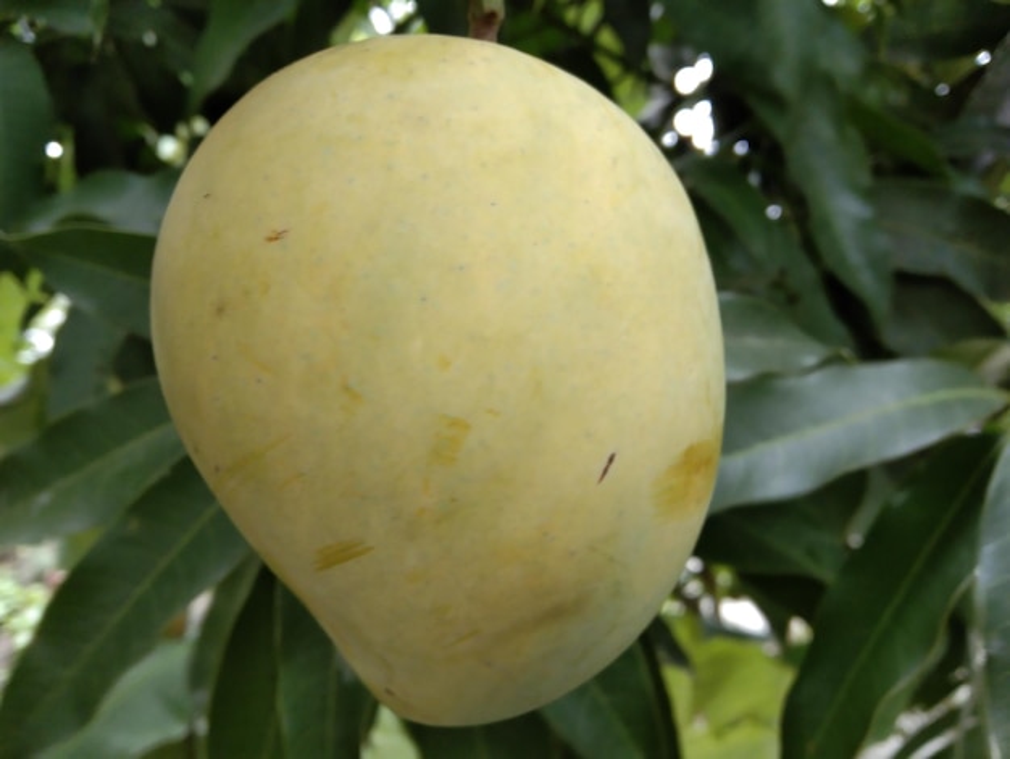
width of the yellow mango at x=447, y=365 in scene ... 0.086 meters
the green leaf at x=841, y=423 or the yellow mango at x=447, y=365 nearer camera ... the yellow mango
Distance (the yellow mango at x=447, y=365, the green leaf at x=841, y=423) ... 0.141 meters
